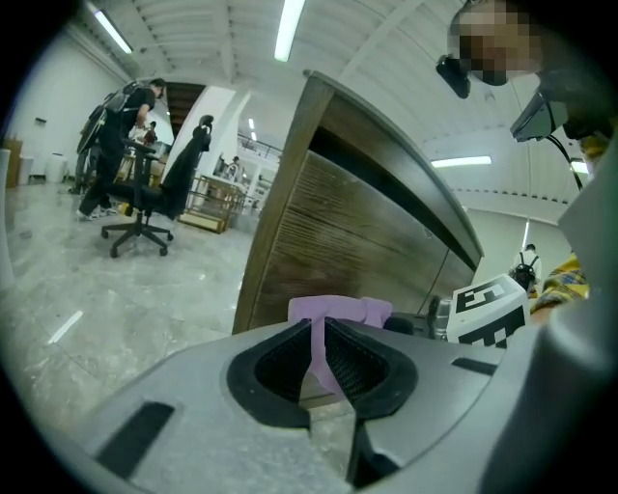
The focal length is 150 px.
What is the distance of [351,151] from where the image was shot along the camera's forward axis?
0.483ft

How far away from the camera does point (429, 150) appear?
2165mm

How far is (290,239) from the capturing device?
14.8cm

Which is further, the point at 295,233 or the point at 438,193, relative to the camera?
the point at 438,193

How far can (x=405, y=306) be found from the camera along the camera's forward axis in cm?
26.5

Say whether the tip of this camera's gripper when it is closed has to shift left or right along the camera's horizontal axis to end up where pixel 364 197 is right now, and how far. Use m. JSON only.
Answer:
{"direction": "right", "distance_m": 0.051}

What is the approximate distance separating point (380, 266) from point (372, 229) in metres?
0.062

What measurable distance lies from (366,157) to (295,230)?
119 mm

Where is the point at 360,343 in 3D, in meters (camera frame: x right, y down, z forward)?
(0.025, 0.053, 0.069)

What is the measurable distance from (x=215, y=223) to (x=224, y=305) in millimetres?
1587

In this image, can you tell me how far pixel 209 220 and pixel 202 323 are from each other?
1.765 m

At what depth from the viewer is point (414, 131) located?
194.9cm

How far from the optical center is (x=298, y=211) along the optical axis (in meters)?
0.143

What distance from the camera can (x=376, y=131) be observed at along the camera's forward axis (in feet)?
0.473

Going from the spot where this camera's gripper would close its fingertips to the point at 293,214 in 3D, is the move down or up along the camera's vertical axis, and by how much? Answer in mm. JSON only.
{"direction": "up", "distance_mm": 85}

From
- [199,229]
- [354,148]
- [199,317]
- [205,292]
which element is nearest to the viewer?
[354,148]

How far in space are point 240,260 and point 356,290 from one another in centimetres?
146.7

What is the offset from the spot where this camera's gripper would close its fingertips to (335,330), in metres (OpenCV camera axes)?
(0.005, 0.001, -0.023)

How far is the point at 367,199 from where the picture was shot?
0.542 feet

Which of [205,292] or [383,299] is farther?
[205,292]

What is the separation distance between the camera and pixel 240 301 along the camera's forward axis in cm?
14.8

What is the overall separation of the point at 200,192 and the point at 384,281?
2788 millimetres

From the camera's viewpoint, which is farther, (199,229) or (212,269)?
(199,229)

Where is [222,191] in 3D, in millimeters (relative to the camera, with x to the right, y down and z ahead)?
(-1514, -907, 2082)

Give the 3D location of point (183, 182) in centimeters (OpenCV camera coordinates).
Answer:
(-90.6, -44.3, 76.3)

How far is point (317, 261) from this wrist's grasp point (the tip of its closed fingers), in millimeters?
66

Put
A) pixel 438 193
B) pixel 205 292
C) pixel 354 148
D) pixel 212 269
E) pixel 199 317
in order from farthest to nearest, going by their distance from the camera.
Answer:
1. pixel 212 269
2. pixel 205 292
3. pixel 199 317
4. pixel 438 193
5. pixel 354 148
